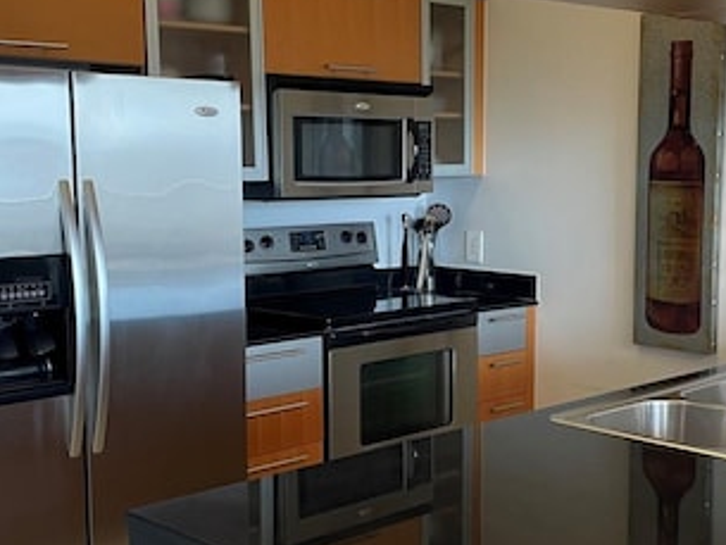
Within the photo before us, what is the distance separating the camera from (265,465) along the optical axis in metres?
3.63

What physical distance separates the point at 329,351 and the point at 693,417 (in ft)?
4.82

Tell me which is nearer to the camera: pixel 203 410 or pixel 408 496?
pixel 408 496

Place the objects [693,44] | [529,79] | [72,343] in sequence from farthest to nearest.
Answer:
1. [529,79]
2. [693,44]
3. [72,343]

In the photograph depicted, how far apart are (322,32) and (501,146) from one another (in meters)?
0.94

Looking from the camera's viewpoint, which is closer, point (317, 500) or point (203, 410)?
point (317, 500)

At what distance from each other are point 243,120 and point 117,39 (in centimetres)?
52

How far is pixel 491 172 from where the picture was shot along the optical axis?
4573 mm

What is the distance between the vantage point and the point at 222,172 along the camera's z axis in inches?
128

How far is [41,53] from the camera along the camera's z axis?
3318mm

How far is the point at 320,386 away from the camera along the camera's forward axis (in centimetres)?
377

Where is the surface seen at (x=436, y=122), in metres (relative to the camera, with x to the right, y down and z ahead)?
(0.30, -0.60, 4.47)

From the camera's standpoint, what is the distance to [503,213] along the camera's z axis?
14.9 ft

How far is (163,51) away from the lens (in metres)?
3.57

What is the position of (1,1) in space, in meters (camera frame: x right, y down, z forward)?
(-1.01, -0.76, 3.22)

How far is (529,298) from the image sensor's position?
14.5 ft

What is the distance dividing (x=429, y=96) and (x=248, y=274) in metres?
1.01

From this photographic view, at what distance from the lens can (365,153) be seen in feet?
13.6

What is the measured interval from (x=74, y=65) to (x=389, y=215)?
171cm

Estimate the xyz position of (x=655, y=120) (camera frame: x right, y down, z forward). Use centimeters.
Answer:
(104, -54, 388)

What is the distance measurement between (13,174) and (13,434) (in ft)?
2.16

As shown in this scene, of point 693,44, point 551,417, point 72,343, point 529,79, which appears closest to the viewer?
point 551,417

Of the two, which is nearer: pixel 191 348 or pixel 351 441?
pixel 191 348
